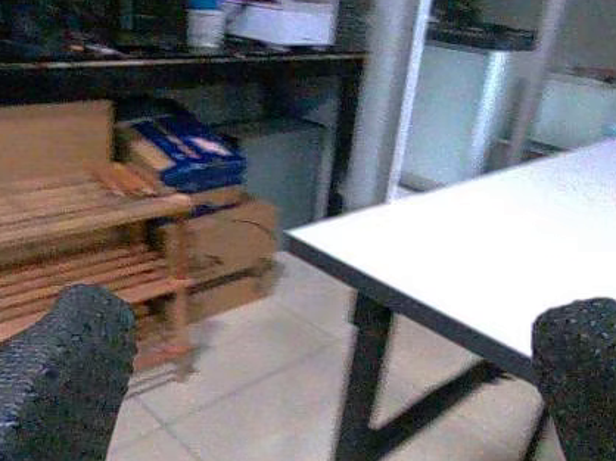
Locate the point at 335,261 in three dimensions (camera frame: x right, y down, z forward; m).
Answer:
(0.022, 0.026, 0.492)

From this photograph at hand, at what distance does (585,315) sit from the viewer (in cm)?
9.1

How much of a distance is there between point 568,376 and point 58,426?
0.07m

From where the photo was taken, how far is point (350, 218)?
22.19 inches

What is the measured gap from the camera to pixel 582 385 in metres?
0.09

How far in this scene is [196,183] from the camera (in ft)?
4.68

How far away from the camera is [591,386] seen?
8.5cm

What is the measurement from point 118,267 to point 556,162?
90.1cm

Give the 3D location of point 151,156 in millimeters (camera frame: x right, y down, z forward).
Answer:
(-358, -167, 1379)

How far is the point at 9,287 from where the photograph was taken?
1.17m

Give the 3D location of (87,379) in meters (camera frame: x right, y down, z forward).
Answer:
(-0.030, 0.020, 0.081)

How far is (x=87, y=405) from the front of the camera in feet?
0.26

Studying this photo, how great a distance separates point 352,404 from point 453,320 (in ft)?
0.61

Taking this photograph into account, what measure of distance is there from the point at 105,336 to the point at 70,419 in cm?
1.7

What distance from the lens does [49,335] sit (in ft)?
0.26

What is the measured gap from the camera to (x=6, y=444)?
0.200ft

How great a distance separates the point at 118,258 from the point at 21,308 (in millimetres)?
256
